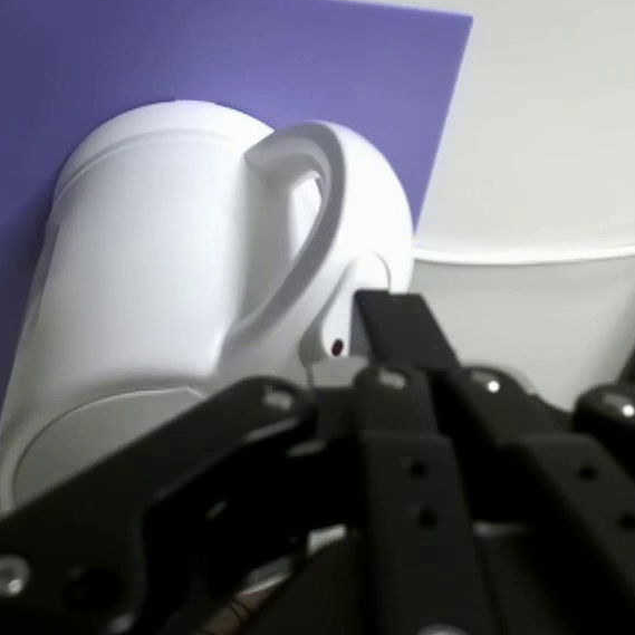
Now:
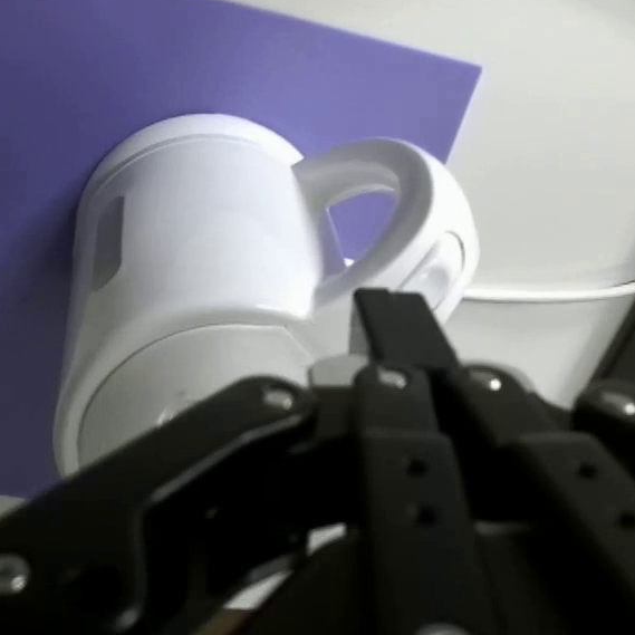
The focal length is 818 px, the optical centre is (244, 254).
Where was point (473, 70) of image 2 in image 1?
[463, 21]
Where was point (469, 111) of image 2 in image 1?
[463, 67]
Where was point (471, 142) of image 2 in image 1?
[471, 99]
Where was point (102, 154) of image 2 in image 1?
[65, 155]
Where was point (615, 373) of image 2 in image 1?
out of view
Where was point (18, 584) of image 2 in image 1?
on the gripper
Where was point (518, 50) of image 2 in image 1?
out of view
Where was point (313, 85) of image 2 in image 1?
[279, 58]
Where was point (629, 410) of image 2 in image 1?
on the gripper
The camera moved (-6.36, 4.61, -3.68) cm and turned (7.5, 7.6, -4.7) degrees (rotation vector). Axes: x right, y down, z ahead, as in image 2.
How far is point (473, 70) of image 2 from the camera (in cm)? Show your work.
Same point in image 1: (463, 21)
Lens distortion: small
With the camera's turn undone = (463, 21) rotated by (-7.5, -7.6, 4.7) degrees = (359, 151)
Shift in x = 359 - 473 = -114 px
Pixels from centre = 359 - 244 = 115 px
Depth = (focal length * move right - pixels from centre * move ahead) / shift = (818 * (-6.36) - 115 * (-3.68)) / (-114) = (-5202.48 - (-423.2)) / (-114) = -4779.28 / (-114) = 41.9 cm
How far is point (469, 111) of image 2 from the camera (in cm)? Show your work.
Same point in image 1: (463, 67)
Lens distortion: small
With the camera's turn undone = (463, 67) rotated by (-7.5, -7.6, 4.7) degrees = (356, 194)
Shift in x = 356 - 469 = -113 px
Pixels from centre = 356 - 244 = 112 px
Depth = (focal length * move right - pixels from centre * move ahead) / shift = (818 * (-6.36) - 112 * (-3.68)) / (-113) = (-5202.48 - (-412.16)) / (-113) = -4790.32 / (-113) = 42.4 cm
